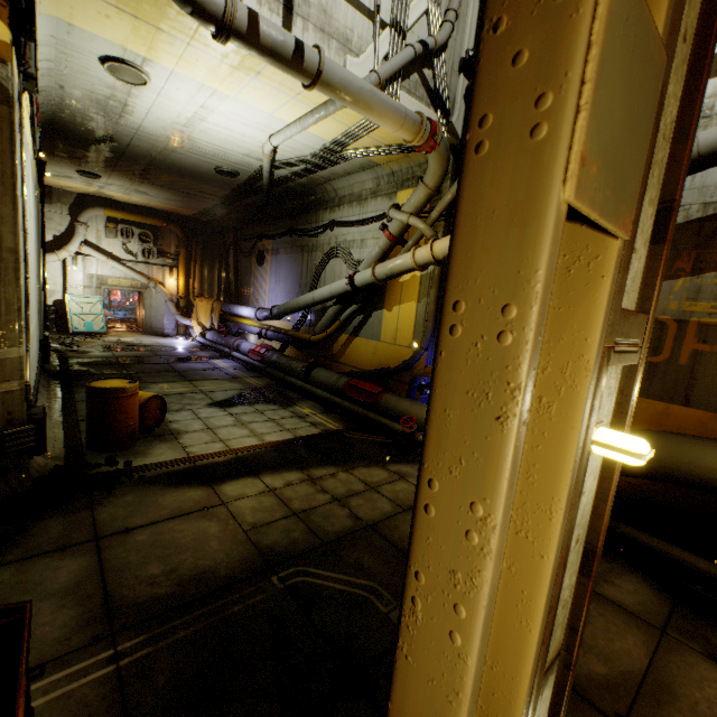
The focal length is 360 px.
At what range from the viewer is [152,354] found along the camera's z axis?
15.5 meters

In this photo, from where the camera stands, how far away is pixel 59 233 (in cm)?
1808

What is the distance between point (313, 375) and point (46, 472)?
741 cm

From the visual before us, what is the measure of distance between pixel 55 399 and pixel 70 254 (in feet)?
43.6

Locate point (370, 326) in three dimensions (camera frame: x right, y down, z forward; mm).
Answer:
(382, -1038, 11656)

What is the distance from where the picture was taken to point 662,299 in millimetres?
6043

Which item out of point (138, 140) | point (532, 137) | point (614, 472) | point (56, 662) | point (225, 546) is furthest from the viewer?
point (138, 140)

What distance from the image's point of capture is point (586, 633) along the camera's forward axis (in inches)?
144

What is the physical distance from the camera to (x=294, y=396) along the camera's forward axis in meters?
11.3

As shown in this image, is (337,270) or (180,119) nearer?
(180,119)

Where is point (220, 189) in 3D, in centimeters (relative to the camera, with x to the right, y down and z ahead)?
(-579, -705, 1500)

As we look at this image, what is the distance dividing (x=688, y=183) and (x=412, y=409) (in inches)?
253

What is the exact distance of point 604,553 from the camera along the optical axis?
16.3ft

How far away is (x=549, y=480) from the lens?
117 centimetres

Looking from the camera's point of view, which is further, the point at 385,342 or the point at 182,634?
the point at 385,342

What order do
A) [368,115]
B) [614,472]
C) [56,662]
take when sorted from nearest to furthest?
[614,472] → [56,662] → [368,115]

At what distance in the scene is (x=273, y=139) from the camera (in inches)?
359

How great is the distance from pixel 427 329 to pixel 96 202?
19.5m

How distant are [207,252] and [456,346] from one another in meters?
23.9

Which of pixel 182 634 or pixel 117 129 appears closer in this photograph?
pixel 182 634

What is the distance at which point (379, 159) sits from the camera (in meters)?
10.2

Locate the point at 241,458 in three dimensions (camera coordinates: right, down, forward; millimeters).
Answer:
(-2180, 1867, 6676)

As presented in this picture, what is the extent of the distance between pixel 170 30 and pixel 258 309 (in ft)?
33.2
